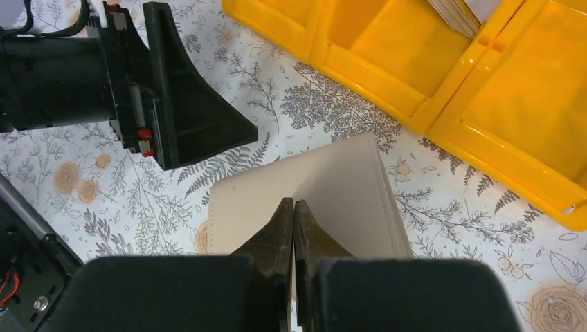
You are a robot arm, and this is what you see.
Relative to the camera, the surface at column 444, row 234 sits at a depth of 24 cm.
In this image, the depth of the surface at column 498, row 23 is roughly 19 cm.
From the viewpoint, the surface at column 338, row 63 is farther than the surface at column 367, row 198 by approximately 11 cm.
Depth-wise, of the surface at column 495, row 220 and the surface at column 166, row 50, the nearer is the surface at column 166, row 50.
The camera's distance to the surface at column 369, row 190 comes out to 15 cm.
